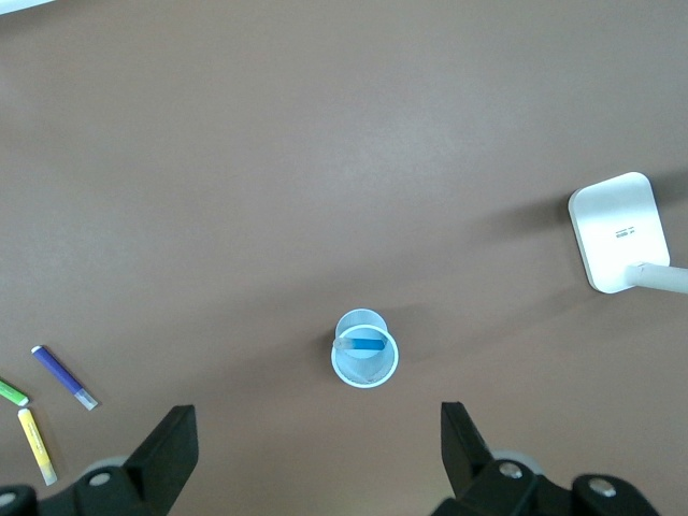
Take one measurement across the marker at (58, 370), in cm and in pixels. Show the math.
Physical span ≈ 13.1 cm
Edge pixels: (35, 347), (94, 406)
Span in pixels = sqrt((94 - 35)^2 + (406 - 347)^2) = 83 px
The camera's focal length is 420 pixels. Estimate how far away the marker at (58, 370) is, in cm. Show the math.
Depth = focal length * physical span / span in pixels = 420 * 13.1 / 83 = 66.3 cm
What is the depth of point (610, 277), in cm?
63.5
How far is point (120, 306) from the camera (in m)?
0.656
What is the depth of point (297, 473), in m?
0.689
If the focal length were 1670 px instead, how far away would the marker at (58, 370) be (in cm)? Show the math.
Depth = focal length * physical span / span in pixels = 1670 * 13.1 / 83 = 263.6 cm
